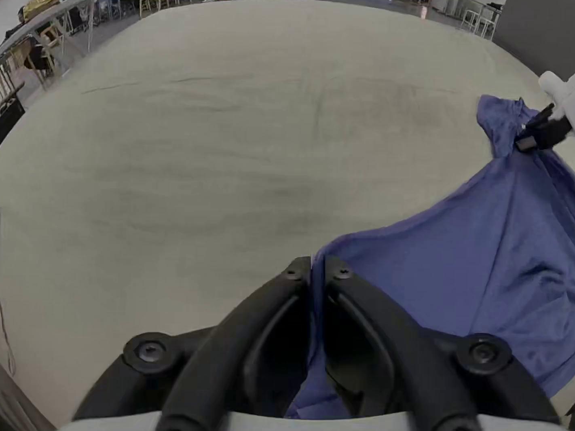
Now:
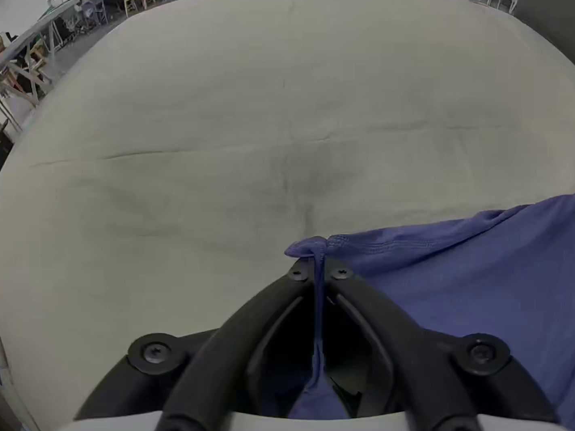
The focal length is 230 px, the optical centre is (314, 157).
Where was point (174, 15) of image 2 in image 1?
[209, 13]
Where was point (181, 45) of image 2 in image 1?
[225, 31]
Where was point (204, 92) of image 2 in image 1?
[252, 57]
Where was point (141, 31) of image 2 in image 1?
[180, 20]
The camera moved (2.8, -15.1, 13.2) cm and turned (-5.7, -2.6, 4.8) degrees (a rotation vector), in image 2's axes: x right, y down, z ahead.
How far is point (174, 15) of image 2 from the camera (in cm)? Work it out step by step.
Match in image 1: (209, 13)
Lens distortion: too large to triangulate
Estimated depth: about 59.5 cm
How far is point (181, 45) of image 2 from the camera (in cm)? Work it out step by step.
Match in image 1: (225, 31)
Lens distortion: too large to triangulate
Estimated depth: about 41.1 cm
